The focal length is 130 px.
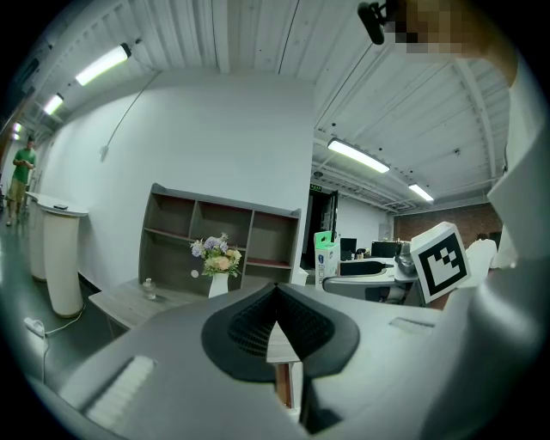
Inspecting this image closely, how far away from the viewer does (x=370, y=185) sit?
279.9cm

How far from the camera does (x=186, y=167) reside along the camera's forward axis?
0.732m

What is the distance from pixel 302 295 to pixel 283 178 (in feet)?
2.701

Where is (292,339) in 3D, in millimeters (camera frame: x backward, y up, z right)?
(-80, -93, 14)

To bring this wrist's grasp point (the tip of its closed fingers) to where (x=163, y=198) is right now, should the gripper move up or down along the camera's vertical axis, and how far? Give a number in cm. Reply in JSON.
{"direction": "up", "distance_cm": 18.2}

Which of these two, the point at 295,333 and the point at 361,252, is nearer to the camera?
the point at 295,333

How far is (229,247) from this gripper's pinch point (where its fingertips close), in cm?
54.7

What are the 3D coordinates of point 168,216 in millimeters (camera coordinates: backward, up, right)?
(-665, 24, -651)

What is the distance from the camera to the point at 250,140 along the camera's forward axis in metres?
0.825

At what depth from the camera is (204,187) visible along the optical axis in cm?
74.2

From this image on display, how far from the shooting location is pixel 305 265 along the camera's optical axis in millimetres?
3789

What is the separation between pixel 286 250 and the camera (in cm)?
76.8

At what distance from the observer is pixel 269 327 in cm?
9.1

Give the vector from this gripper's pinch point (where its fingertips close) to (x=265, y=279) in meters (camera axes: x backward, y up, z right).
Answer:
(-0.633, -0.308, -0.059)

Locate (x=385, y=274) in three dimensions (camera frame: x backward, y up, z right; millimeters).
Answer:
(-130, -71, 143)

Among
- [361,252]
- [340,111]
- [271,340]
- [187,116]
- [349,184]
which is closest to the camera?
[271,340]

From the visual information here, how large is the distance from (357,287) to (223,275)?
19.80 inches

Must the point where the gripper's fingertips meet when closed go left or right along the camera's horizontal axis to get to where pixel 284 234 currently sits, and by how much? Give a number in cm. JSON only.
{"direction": "right", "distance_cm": 5.0}

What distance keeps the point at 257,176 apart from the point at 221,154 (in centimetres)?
29.5

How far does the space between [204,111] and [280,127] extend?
64.4 cm

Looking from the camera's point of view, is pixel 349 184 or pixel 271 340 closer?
pixel 271 340

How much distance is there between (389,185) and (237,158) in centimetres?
386.1

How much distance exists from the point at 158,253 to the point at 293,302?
0.926m

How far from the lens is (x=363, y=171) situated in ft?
8.288

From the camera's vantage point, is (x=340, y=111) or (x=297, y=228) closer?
(x=297, y=228)

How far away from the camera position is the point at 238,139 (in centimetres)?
81.0

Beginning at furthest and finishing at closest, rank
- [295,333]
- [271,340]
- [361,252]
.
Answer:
1. [361,252]
2. [271,340]
3. [295,333]
